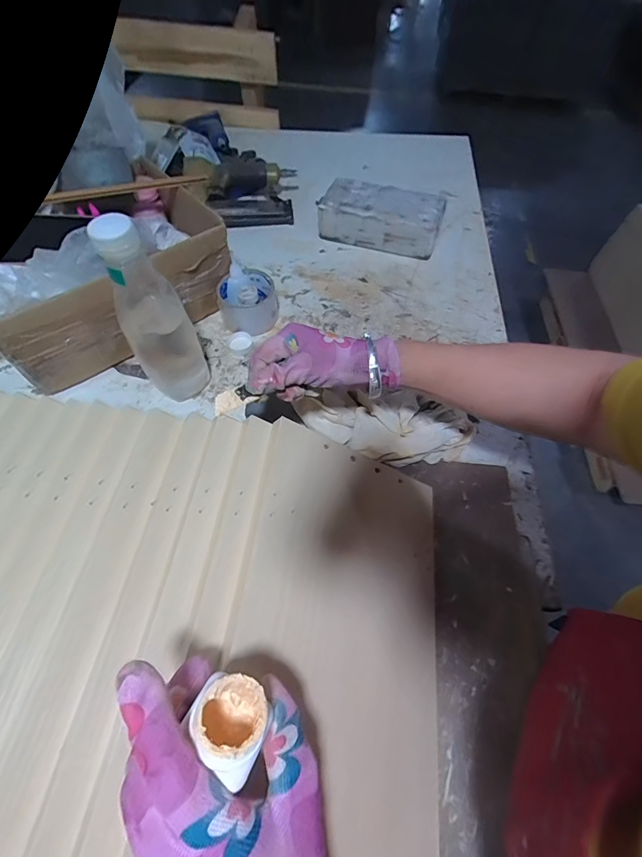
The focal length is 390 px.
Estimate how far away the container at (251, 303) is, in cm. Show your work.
Edges: (234, 261), (234, 333)
Physical size: about 10.7 cm
Size in pixels = 333 - 261 = 72 px
Depth = focal length * physical size / size in pixels = 390 * 10.7 / 72 = 58.0 cm
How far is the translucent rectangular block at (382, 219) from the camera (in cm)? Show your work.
Edges: (317, 205), (441, 227)
Physical size: about 21.9 cm
Size in pixels = sqrt((441 - 317)^2 + (227 - 205)^2) = 126 px
Depth = focal length * physical size / size in pixels = 390 * 21.9 / 126 = 67.8 cm
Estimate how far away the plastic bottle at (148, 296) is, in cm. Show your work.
Edges: (100, 214), (192, 397)
Physical size: about 22.8 cm
Size in pixels = sqrt((192 - 100)^2 + (397 - 214)^2) = 205 px
Depth = focal length * physical size / size in pixels = 390 * 22.8 / 205 = 43.4 cm
